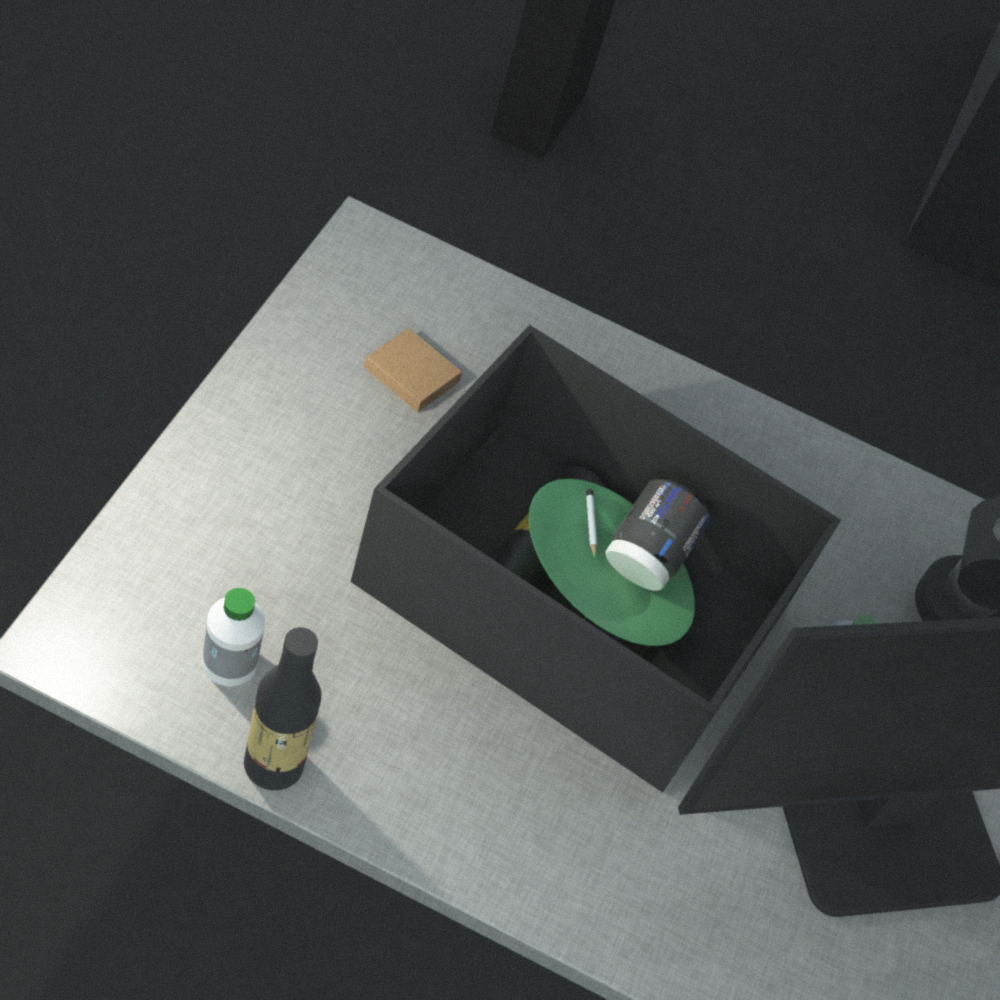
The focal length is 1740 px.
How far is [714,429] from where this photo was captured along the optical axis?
211.5 cm

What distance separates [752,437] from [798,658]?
0.704 meters

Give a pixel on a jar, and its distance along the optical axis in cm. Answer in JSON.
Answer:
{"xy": [658, 534], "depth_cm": 183.7}

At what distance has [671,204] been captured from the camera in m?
3.469

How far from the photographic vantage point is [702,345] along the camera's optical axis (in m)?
3.254

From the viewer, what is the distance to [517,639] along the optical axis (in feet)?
5.803

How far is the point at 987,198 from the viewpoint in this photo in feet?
11.089

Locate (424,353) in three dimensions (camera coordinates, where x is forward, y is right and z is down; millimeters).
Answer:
(2062, -89, -174)

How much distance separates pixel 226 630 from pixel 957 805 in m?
0.795

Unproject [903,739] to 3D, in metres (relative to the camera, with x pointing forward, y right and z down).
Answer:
(1.624, 0.377, 0.224)

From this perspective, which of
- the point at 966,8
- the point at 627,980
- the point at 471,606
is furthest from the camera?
the point at 966,8

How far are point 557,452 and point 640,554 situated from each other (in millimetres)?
231

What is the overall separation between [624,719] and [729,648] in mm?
219

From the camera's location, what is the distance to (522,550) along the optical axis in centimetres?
186.9

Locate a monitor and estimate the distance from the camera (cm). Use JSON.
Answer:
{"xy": [880, 748], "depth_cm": 163.2}

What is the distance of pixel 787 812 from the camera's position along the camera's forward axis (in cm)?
180.7

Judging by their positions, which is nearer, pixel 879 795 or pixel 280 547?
pixel 879 795

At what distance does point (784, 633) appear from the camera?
1.954 m

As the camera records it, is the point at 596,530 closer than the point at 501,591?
No
